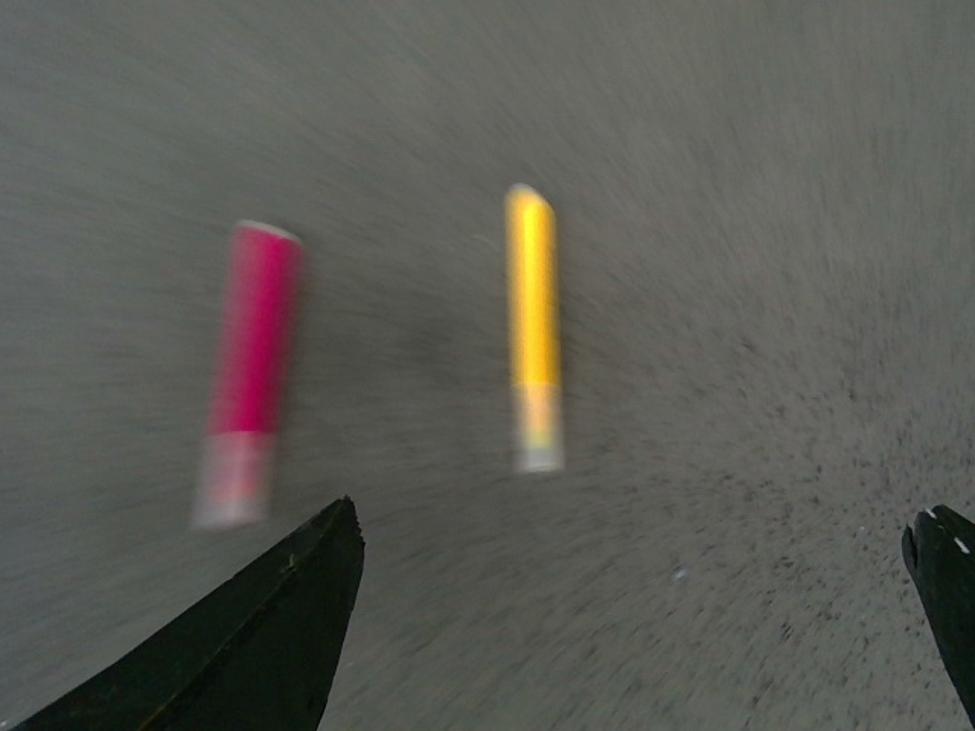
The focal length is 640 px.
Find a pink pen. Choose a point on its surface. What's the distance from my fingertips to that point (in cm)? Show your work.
Where the fingertips would meet: pixel (634, 522), depth ≈ 10.0 cm
Pink pen: pixel (232, 494), depth ≈ 24.9 cm
Ahead = object depth − fingertip depth = 24.9 − 10.0 = 14.9 cm
Right of the fingertips ≈ -14.6 cm
Down from the fingertips ≈ 2.3 cm
Total distance = √(ahead² + right² + down²) = √(14.9² + (-14.6)² + 2.3²) = 21.0 cm
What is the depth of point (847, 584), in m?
0.247
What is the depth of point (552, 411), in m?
0.268
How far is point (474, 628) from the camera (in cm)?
23.5
